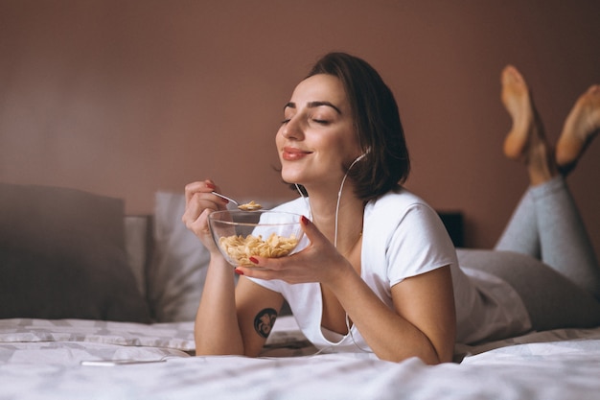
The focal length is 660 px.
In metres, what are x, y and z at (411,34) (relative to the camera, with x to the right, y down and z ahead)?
(0.46, -0.68, 2.73)

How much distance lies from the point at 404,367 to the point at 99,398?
32cm

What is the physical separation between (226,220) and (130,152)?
1148mm

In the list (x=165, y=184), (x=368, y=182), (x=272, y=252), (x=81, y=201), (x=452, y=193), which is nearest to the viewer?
(x=272, y=252)

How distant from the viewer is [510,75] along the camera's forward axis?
2.48m

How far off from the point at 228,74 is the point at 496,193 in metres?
1.30

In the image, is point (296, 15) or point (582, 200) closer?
point (296, 15)

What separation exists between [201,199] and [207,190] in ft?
0.07

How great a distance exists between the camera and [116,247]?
67.6 inches

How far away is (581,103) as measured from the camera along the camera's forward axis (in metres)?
2.30

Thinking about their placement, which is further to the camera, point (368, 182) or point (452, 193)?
point (452, 193)

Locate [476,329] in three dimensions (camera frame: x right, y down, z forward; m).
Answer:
(0.38, 0.28, 1.44)

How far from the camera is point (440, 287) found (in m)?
1.09

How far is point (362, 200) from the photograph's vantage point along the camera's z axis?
1.26 metres

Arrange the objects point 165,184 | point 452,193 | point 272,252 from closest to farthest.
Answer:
point 272,252, point 165,184, point 452,193

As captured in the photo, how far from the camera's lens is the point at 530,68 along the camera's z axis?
2.92 metres

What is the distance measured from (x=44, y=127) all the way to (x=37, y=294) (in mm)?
576

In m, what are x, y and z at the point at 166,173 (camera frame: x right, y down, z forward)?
(-0.43, -0.09, 2.15)

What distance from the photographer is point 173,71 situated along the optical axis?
2.25 meters

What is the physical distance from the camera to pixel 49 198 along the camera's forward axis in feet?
5.21

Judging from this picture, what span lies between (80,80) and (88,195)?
1.53 ft

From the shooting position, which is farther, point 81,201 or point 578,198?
point 578,198

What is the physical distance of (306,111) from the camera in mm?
1160
